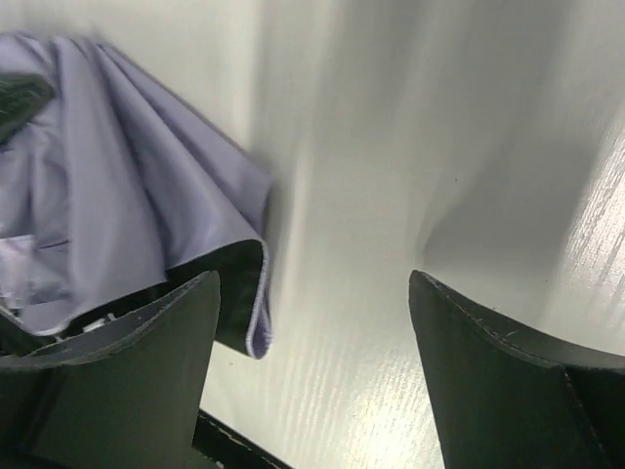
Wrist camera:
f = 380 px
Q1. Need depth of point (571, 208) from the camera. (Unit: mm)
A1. Close to 135 millimeters.

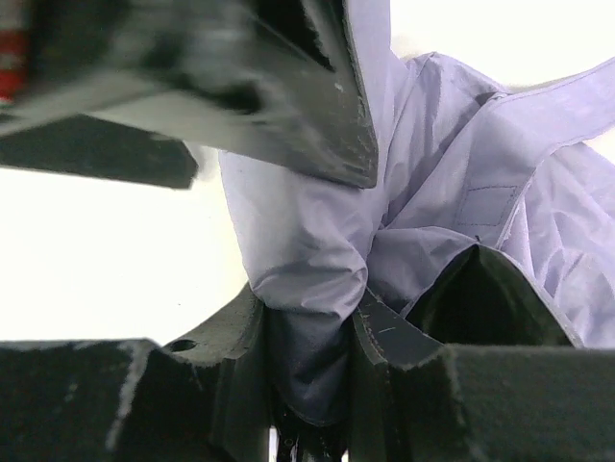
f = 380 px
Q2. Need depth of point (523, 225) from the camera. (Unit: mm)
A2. Close to 185 millimeters.

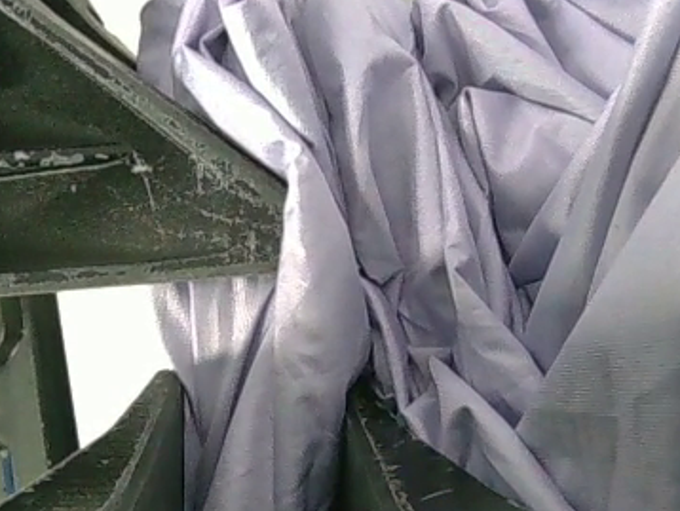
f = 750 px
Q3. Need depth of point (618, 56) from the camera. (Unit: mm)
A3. Close to 140 millimeters.

